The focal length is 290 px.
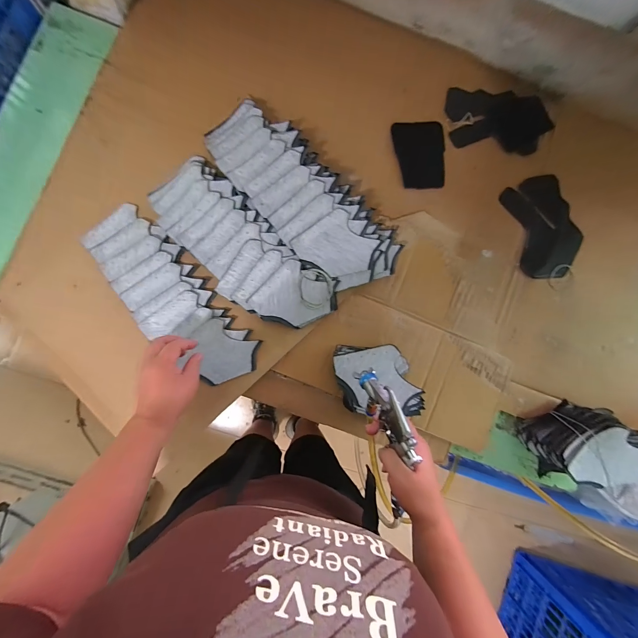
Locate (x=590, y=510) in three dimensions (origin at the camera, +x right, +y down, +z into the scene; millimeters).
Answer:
(703, 495, 756)

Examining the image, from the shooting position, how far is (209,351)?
1.589 ft

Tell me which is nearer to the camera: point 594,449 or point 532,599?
point 594,449

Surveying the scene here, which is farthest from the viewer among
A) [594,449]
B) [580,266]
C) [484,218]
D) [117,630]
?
[580,266]

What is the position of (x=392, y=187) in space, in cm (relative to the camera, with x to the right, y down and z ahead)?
(13.7, -24.5, 54.3)

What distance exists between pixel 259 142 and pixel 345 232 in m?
0.203

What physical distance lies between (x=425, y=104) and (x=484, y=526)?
1.638 meters

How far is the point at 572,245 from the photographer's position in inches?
21.56

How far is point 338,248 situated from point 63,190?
1.499 feet

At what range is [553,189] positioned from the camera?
1.805 ft

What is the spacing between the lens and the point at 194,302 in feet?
1.612

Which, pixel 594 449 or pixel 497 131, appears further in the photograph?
pixel 497 131

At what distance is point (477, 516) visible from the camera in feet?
4.358

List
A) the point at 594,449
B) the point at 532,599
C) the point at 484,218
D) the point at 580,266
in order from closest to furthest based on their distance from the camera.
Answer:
the point at 594,449, the point at 484,218, the point at 580,266, the point at 532,599

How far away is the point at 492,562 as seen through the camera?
1.283m

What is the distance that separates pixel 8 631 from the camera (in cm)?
19.4

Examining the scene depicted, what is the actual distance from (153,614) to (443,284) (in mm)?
533

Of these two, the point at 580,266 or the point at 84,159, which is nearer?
the point at 84,159

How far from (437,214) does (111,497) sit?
0.630 metres

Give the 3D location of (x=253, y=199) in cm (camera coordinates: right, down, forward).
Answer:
(-10.5, -19.2, 46.9)

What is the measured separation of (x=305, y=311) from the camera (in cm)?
48.8

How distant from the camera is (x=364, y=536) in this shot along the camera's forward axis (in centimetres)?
26.0

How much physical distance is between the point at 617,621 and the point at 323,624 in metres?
1.634
